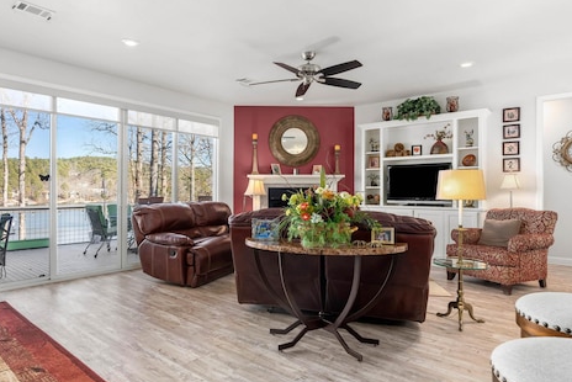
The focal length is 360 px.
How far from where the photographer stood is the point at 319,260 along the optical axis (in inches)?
118

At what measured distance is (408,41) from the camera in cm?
406

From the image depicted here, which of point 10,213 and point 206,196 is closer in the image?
point 10,213

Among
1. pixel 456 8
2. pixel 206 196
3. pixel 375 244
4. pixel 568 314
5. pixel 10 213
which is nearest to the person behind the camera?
pixel 568 314

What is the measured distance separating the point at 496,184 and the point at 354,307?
12.8 feet

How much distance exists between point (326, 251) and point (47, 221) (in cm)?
371

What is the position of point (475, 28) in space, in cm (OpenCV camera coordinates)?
(184, -160, 382)

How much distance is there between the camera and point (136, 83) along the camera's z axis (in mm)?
5175

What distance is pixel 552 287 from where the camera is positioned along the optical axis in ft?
15.0

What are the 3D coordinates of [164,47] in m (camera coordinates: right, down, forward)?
(-1.38, -1.62, 3.97)

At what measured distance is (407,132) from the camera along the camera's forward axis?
666 centimetres

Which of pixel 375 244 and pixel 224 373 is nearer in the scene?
pixel 224 373

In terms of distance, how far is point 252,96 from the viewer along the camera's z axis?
20.4 ft

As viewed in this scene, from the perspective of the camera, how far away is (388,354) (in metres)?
2.56

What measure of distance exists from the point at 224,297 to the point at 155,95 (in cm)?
344

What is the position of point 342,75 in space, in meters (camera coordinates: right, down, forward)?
(0.77, -1.64, 5.28)

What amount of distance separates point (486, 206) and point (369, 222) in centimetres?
392

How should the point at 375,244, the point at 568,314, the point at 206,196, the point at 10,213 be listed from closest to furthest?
the point at 568,314, the point at 375,244, the point at 10,213, the point at 206,196

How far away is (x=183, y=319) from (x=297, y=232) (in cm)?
138

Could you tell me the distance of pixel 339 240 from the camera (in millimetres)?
2519

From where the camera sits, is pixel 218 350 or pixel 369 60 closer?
pixel 218 350

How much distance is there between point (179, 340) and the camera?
8.54ft

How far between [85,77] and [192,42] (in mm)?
1791
